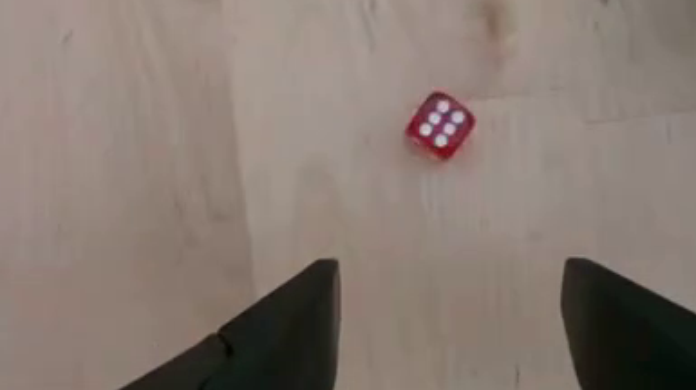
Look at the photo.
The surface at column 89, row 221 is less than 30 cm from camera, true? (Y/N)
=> Y
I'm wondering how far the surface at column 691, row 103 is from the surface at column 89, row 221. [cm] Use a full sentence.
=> From the surface at column 89, row 221 to the surface at column 691, row 103 it is 16.8 cm.
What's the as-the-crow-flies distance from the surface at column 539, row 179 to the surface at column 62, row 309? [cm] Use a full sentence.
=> Measured point to point, the surface at column 539, row 179 and the surface at column 62, row 309 are 13.4 cm apart.
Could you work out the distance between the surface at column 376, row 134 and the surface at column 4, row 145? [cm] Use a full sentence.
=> The distance separating the surface at column 376, row 134 and the surface at column 4, row 145 is roughly 10.4 cm.
